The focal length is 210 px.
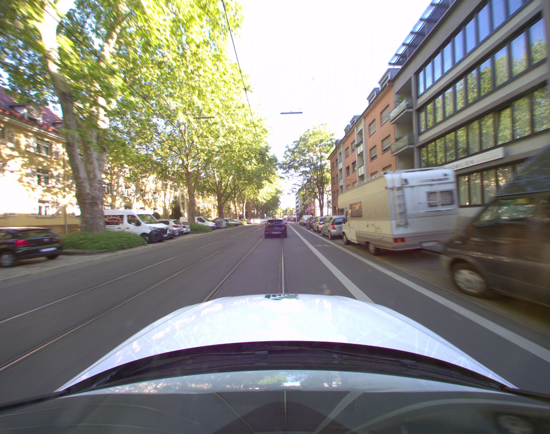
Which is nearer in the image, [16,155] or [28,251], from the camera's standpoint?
[28,251]

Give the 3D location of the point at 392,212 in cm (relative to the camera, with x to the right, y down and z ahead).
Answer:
(360, -12, 651)

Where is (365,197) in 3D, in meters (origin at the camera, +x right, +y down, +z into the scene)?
(3.39, -0.71, 8.05)

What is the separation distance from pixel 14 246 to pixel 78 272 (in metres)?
3.60

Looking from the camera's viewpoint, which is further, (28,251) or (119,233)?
(119,233)

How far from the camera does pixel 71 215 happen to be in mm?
22200

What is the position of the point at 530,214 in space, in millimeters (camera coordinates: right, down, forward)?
(3543, -23, 2895)

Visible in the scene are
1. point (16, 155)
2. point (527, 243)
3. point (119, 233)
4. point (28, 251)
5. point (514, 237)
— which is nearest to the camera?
point (527, 243)

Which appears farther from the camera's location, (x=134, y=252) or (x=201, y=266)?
(x=134, y=252)

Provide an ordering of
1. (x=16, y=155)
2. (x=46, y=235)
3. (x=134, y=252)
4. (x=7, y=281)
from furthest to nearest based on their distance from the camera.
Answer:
(x=16, y=155) → (x=134, y=252) → (x=46, y=235) → (x=7, y=281)

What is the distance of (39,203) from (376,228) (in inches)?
1136

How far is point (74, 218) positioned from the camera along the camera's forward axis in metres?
22.5

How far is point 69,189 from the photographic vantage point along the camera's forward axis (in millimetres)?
22079

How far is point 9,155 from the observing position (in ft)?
57.0

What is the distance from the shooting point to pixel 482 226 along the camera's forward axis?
3.70 metres

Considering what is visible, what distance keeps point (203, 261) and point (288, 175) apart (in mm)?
42077

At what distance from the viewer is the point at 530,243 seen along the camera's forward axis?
9.55 feet

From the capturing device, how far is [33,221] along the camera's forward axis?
61.7ft

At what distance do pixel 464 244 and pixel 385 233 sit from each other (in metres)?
2.87

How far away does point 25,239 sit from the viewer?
781 cm

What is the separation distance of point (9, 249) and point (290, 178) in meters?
34.6

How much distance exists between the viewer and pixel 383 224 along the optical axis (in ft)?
22.7

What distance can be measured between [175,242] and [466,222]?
636 inches
